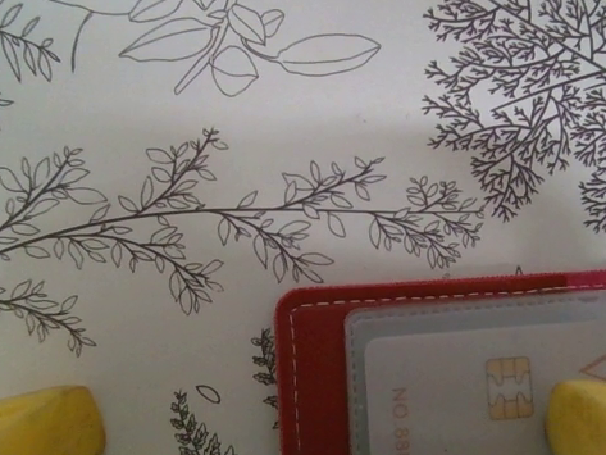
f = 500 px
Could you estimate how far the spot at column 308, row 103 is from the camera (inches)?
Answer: 3.9
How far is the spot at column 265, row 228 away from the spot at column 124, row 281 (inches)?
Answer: 1.1
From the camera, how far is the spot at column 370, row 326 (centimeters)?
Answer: 9.4
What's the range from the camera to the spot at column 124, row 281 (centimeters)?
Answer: 9.7
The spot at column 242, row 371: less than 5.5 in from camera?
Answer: Yes.
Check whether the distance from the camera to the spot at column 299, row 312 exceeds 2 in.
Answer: Yes.
